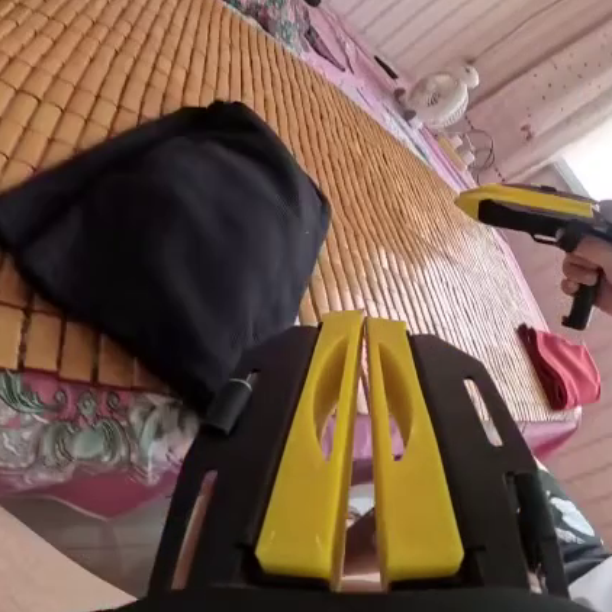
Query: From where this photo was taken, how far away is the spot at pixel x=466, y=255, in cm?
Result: 105.9
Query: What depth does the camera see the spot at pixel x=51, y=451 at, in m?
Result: 0.247
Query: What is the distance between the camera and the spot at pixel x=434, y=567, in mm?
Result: 57
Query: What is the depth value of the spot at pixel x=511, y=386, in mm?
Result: 792
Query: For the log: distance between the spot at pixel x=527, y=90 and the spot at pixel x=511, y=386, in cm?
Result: 233.7
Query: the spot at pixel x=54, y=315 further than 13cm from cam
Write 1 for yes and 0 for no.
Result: 1
